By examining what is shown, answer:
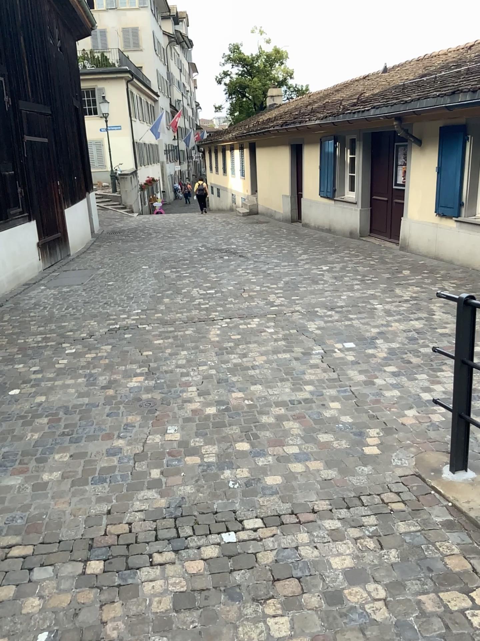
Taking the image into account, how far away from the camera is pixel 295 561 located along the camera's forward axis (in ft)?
7.46

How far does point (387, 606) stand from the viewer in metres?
2.00

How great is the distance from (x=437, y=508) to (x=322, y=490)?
1.86 ft

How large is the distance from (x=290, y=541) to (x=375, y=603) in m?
0.48

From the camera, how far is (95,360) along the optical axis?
4762 mm

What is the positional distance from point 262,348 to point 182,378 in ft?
3.02

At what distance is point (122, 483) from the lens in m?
2.91

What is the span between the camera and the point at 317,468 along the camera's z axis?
3.01 m

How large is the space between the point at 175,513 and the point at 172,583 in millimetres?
478

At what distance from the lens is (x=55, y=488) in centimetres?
288

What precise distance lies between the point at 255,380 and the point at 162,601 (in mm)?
2270

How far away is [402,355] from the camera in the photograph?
457 cm

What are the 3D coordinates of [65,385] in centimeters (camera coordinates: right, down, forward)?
(-138, 57, 423)

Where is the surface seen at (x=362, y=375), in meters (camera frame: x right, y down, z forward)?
(0.98, 0.49, 4.23)

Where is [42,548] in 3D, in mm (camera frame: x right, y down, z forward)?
(-887, 1059, 2406)

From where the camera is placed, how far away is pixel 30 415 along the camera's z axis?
148 inches

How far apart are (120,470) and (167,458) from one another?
0.28 metres

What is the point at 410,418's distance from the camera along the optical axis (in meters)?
3.54
